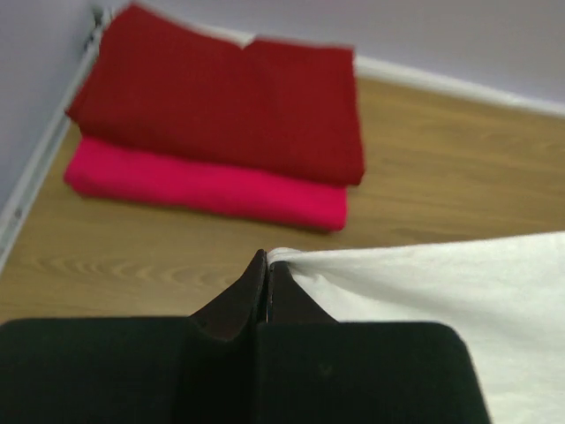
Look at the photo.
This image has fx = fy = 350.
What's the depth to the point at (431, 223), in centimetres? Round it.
About 39 cm.
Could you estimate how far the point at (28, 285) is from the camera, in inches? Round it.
About 12 in.
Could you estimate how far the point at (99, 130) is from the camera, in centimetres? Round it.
About 32 cm.
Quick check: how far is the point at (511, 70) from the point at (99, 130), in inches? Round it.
About 21 in.
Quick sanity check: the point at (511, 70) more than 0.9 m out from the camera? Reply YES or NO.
NO.
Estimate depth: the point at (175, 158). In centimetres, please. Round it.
About 34 cm.
